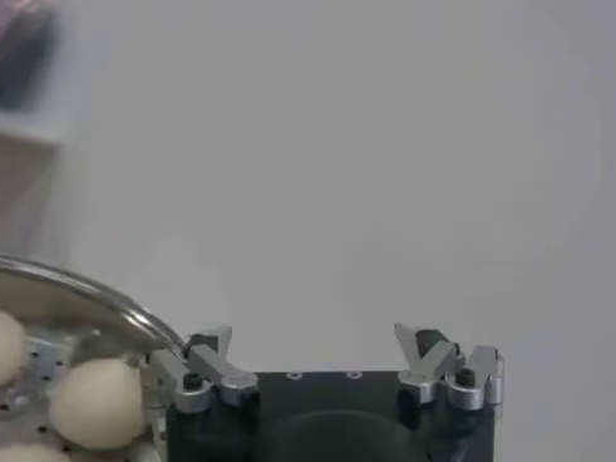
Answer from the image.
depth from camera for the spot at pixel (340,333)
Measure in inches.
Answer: Around 21.9in.
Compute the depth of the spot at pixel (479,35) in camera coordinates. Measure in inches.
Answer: Around 20.1in.
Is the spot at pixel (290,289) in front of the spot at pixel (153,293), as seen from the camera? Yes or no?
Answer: Yes.
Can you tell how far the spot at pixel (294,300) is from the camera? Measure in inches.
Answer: Around 23.5in.
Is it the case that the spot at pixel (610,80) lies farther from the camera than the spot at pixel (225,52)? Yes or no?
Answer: No.
